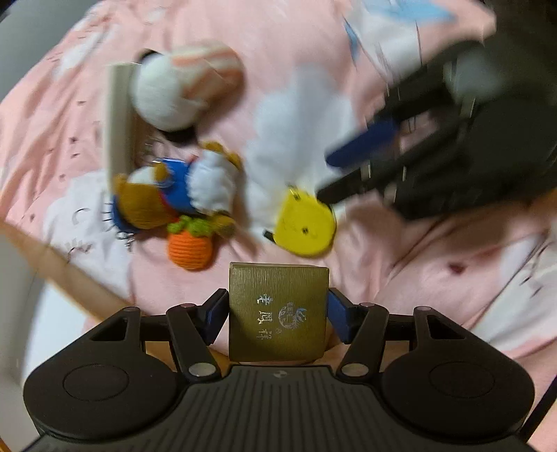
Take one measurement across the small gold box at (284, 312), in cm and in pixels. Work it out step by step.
Real size: about 4.8 cm
Edges: (229, 312), (326, 312)
Apparent size = 326 - 229 = 97 px
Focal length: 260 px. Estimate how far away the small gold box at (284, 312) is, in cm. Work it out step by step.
Depth = focal length * real size / apparent size = 260 * 4.8 / 97 = 12.9 cm
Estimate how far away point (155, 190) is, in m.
0.197
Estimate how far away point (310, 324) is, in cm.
12.4
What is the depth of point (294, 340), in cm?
12.3
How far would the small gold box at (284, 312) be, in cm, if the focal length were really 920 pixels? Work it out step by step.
Depth = focal length * real size / apparent size = 920 * 4.8 / 97 = 45.5 cm
